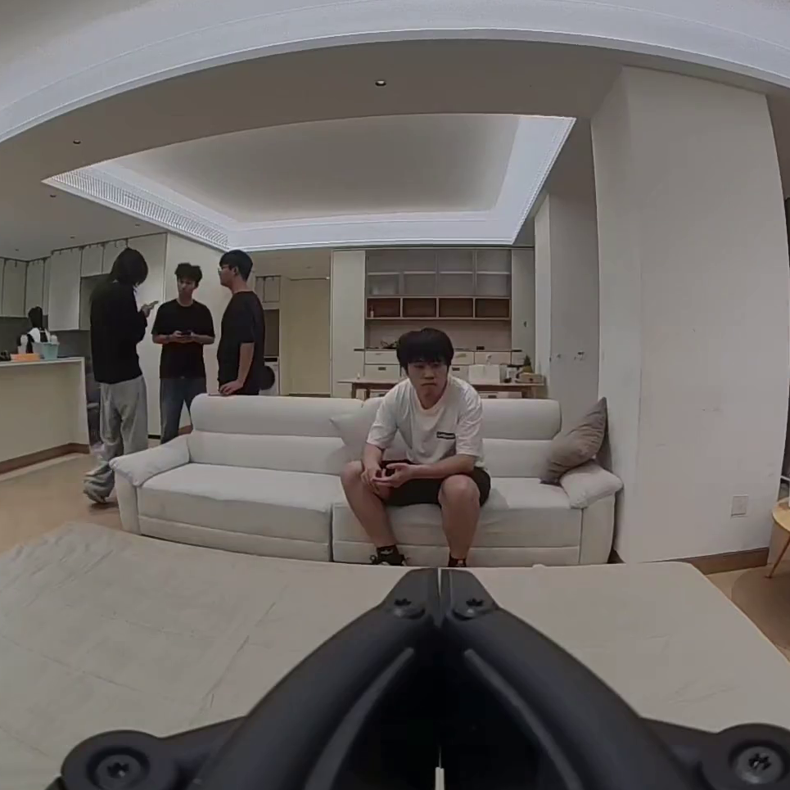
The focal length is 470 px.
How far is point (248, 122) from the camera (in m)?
2.323
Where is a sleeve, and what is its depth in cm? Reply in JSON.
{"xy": [468, 428], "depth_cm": 189.1}
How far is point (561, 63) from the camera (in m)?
1.778
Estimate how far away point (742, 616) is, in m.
0.800
